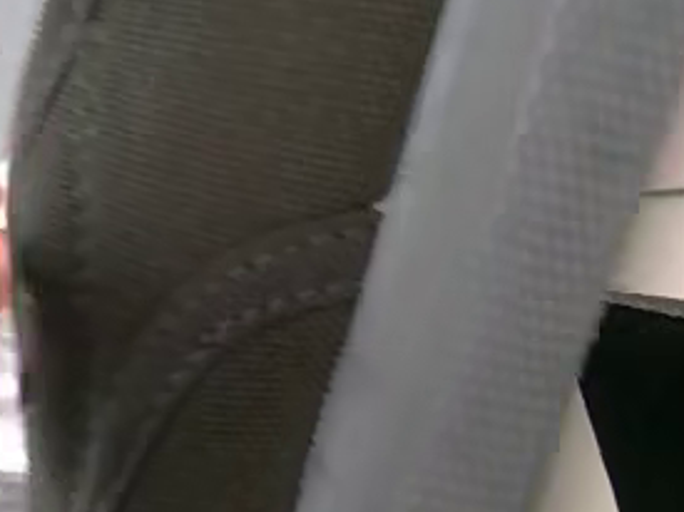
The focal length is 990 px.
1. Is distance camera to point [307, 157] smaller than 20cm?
Yep.
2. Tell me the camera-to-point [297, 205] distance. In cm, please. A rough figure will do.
9cm.
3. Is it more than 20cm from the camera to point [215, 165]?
Nope.
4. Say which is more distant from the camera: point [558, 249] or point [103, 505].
Point [103, 505].
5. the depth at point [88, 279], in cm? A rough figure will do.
10cm.
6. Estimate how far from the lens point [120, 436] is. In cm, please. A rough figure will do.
10cm.
